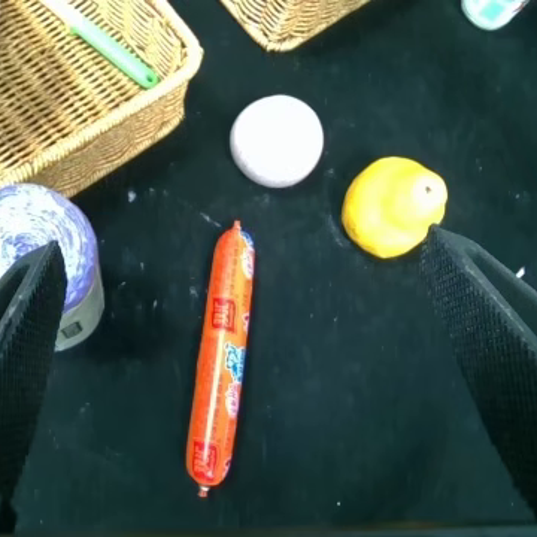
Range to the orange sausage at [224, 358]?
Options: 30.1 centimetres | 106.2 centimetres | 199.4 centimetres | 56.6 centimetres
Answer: 30.1 centimetres
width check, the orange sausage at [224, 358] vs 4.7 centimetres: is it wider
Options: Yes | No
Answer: No
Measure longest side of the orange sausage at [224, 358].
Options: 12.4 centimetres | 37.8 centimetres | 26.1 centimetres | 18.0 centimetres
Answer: 18.0 centimetres
